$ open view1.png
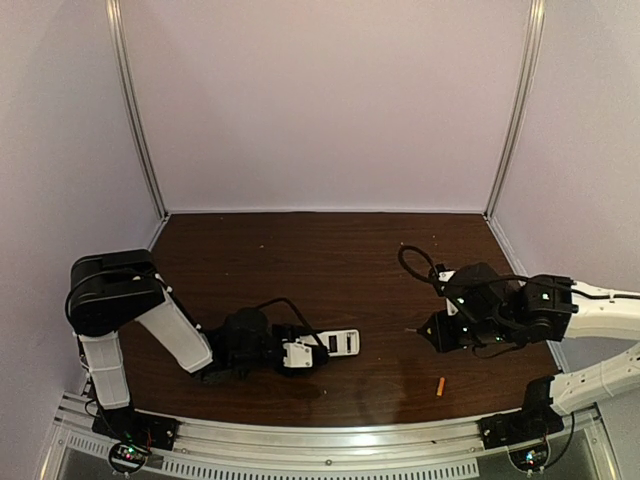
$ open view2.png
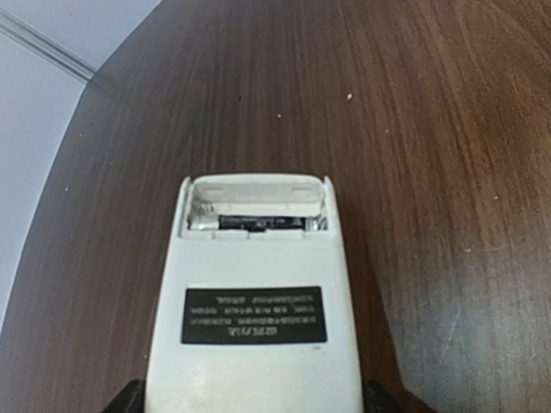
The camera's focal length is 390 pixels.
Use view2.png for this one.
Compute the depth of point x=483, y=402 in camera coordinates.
8.4 centimeters
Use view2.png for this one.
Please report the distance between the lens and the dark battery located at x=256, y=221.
12.6 centimeters
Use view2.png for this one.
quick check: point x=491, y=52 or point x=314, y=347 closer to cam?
Point x=314, y=347
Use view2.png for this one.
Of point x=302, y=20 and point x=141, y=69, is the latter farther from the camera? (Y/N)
Y
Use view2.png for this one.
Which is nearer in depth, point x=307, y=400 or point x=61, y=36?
Point x=307, y=400
